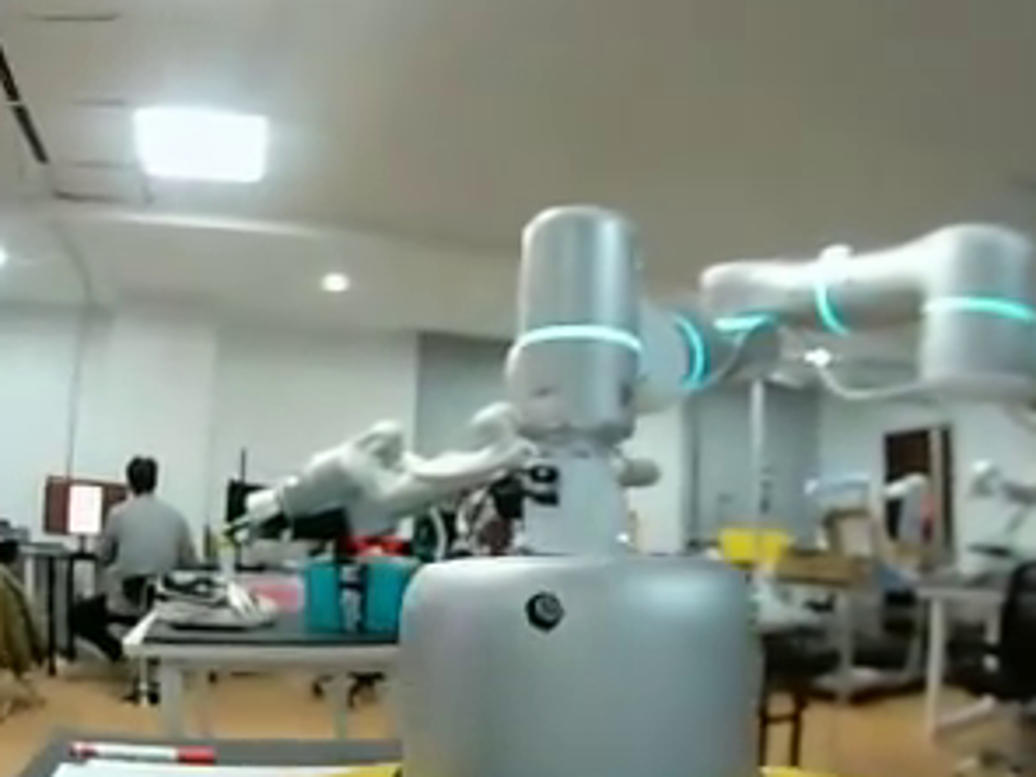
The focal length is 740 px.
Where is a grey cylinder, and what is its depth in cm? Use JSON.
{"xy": [572, 362], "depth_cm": 56.0}
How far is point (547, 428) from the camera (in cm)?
56.7
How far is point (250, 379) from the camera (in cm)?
460.7
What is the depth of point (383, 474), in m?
1.667
